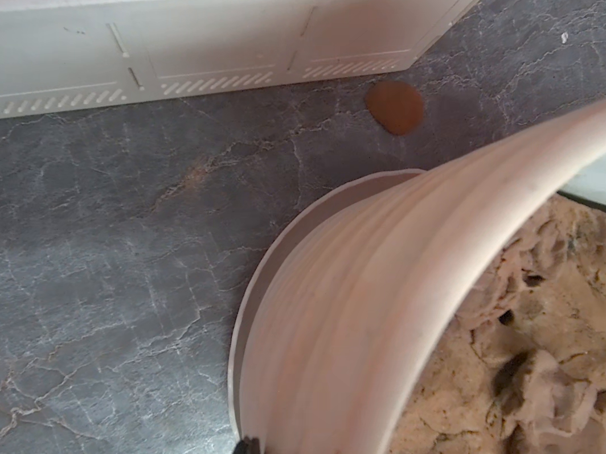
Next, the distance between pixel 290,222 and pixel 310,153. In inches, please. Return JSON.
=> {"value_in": 1.6}
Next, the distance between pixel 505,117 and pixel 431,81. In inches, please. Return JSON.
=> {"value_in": 2.3}
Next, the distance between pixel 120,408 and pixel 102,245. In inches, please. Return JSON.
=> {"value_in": 3.3}
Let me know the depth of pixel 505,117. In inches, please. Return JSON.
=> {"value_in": 10.5}
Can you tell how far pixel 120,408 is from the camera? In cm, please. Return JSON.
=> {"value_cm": 20.5}
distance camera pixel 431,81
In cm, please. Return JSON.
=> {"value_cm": 25.7}
